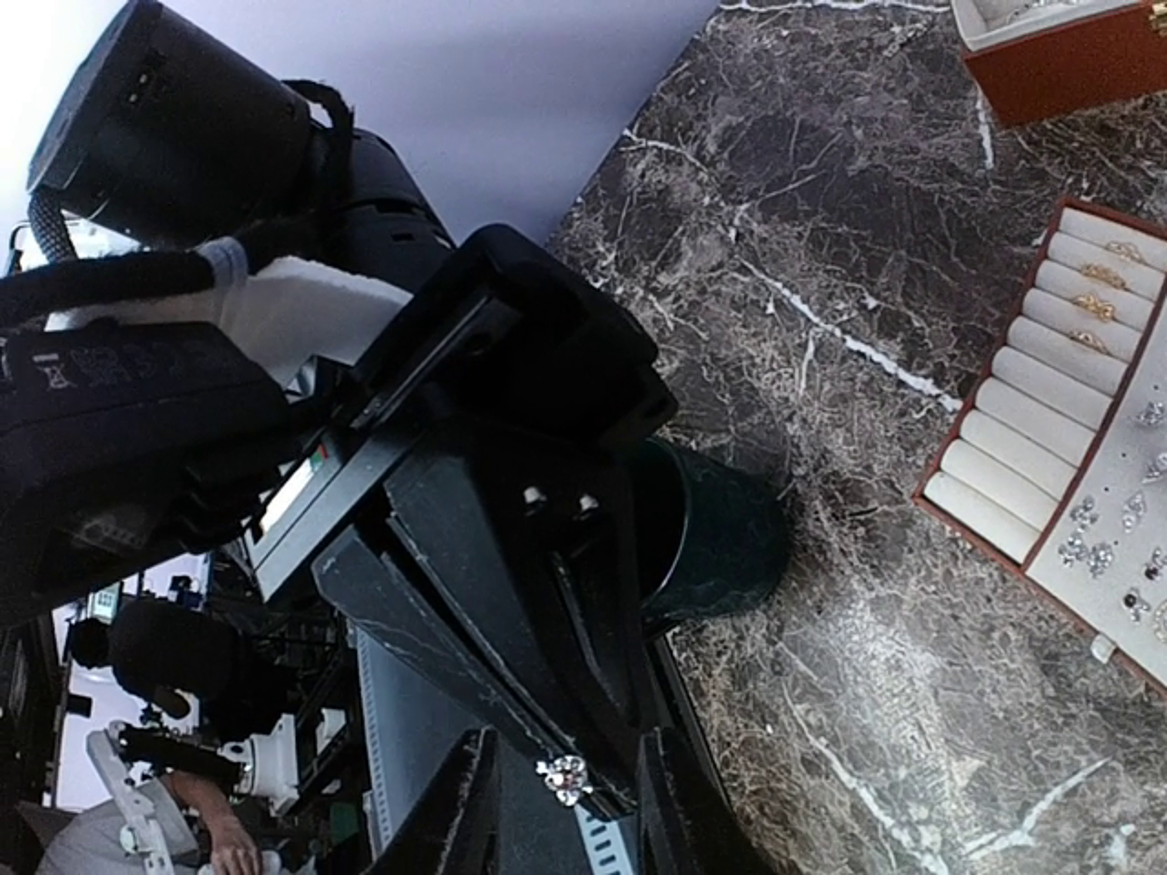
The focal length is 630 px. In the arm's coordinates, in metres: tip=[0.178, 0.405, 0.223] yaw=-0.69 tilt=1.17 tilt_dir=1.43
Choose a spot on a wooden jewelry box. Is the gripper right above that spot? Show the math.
Wooden jewelry box: at (1047, 473)
Where the gripper would land: (623, 752)
Gap right in the picture: about 0.058 m
Gap up in the picture: about 0.078 m
Picture right, in the arm's axes = (cos(yaw), sin(yaw)) = (cos(-0.69), sin(-0.69)) = (0.771, -0.637)
Picture up, in the arm's axes = (-sin(yaw), cos(yaw)) = (0.637, 0.771)
Move = gap right * picture right + gap up * picture up = 0.058 * (0.771, -0.637) + 0.078 * (0.637, 0.771) = (0.094, 0.023) m
Target = tip + move = (0.178, 0.405) + (0.094, 0.023) = (0.272, 0.428) m
Length of the move = sqrt(0.094^2 + 0.023^2) = 0.097 m
Lined up (within 0.02 m)? 0.097 >= 0.02, so no
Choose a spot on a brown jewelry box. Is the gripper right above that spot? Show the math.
Brown jewelry box: at (941, 514)
Where the gripper would land: (623, 752)
Gap right in the picture: about 0.009 m
Gap up in the picture: about 0.076 m
Picture right, in the arm's axes = (cos(yaw), sin(yaw)) = (cos(-0.69), sin(-0.69)) = (0.771, -0.637)
Picture up, in the arm's axes = (-sin(yaw), cos(yaw)) = (0.637, 0.771)
Move = gap right * picture right + gap up * picture up = 0.009 * (0.771, -0.637) + 0.076 * (0.637, 0.771) = (0.055, 0.053) m
Target = tip + move = (0.178, 0.405) + (0.055, 0.053) = (0.233, 0.458) m
Length of the move = sqrt(0.055^2 + 0.053^2) = 0.076 m
Lined up (within 0.02 m)? 0.076 >= 0.02, so no
